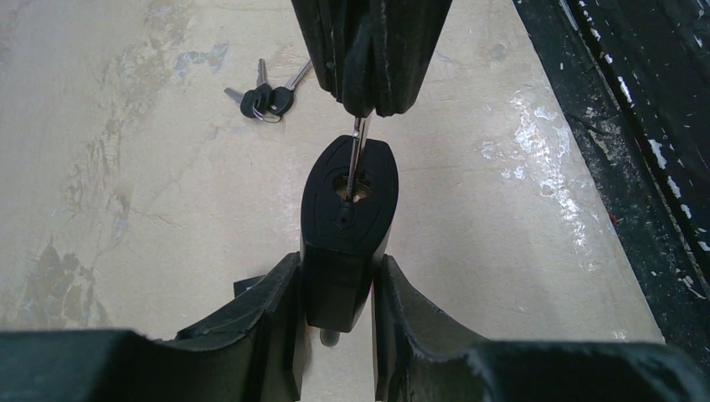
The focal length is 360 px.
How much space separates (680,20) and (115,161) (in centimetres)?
44.4

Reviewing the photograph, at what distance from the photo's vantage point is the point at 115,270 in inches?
11.64

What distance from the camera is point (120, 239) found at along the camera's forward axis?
0.30m

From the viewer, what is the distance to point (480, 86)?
25.4 cm

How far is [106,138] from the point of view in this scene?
0.34 metres

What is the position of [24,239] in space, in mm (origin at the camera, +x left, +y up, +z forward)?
(313, -33, 332)

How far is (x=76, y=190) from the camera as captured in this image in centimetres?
33.0

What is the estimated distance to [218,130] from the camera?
0.30 meters

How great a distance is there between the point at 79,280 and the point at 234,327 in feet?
1.03

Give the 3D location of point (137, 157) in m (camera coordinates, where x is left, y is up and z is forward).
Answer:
(0.200, 0.042, 0.321)

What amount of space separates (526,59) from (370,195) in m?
0.20

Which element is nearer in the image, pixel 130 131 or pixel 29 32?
pixel 130 131

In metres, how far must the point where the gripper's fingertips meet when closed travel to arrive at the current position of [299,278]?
0.03

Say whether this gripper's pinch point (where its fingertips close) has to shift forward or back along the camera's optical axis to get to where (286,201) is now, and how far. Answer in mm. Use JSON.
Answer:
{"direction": "forward", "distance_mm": 122}

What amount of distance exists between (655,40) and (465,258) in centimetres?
18.4

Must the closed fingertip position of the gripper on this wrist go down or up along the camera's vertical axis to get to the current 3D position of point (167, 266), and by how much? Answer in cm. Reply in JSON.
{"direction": "down", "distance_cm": 2.5}

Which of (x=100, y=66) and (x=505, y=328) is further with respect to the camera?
(x=100, y=66)

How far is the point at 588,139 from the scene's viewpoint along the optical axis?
0.791 feet

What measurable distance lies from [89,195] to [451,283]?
1.068 feet

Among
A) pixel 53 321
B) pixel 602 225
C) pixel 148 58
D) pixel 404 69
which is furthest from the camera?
pixel 148 58

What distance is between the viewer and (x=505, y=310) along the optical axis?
0.21m

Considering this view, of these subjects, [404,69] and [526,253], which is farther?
[526,253]

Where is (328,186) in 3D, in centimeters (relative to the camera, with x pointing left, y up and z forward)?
(1.0, 0.5, 11.3)

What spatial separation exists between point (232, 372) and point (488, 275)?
0.20m

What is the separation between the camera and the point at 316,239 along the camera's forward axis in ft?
0.33

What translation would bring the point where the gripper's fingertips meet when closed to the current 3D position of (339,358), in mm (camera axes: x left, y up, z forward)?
(6, -75, 83)

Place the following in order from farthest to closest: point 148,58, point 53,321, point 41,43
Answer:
point 41,43 > point 148,58 > point 53,321
